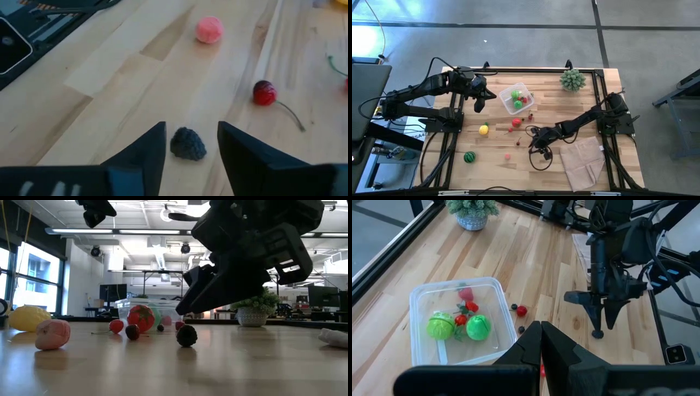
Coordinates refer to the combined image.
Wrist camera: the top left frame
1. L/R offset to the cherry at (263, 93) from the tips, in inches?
2.5 inches to the right
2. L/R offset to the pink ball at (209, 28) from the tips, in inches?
0.9 inches to the right
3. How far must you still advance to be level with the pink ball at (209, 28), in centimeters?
10.4 centimeters
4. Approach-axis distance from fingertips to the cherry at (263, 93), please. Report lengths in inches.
1.8 inches
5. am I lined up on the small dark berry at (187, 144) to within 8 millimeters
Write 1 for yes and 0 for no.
0
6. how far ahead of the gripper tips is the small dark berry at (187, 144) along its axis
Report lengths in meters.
0.010 meters
